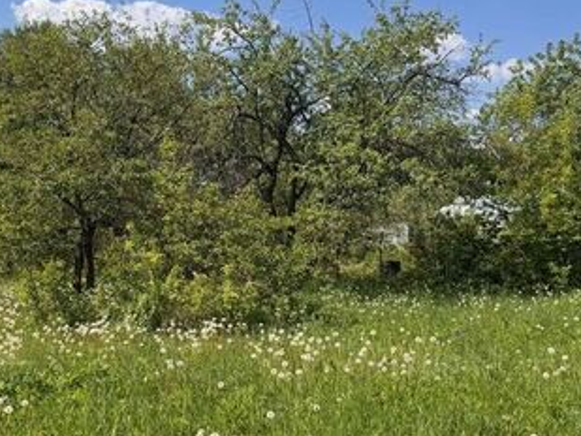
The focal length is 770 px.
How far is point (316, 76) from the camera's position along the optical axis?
752 inches

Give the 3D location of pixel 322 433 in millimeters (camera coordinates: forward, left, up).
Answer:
(5115, -213, -1444)

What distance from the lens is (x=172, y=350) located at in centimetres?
828

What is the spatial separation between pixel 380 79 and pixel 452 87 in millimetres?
1877

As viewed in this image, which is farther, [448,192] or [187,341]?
[448,192]

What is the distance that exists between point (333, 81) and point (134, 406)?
14.3 m

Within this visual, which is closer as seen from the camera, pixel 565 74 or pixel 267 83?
pixel 267 83

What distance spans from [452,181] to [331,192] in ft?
9.17

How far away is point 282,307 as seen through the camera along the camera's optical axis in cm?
1133

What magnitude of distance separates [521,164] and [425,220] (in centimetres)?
259

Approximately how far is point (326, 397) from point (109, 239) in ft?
31.0

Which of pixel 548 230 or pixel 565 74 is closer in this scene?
pixel 548 230

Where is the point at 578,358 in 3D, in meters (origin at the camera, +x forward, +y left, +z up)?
(8.09, -2.93, -1.44)

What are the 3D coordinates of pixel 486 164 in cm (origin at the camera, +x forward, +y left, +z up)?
(1904, -463, 125)

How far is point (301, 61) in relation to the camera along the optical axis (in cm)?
1904

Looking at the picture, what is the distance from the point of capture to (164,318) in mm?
10832

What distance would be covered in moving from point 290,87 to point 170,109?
310 centimetres

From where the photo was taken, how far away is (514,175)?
18.9 metres

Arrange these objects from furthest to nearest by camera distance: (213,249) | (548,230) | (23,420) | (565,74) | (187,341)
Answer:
(565,74)
(548,230)
(213,249)
(187,341)
(23,420)

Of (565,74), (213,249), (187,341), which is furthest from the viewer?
(565,74)

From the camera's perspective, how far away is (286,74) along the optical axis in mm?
18858

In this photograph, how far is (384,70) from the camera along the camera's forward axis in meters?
19.3

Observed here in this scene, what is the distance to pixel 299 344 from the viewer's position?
8.38 meters
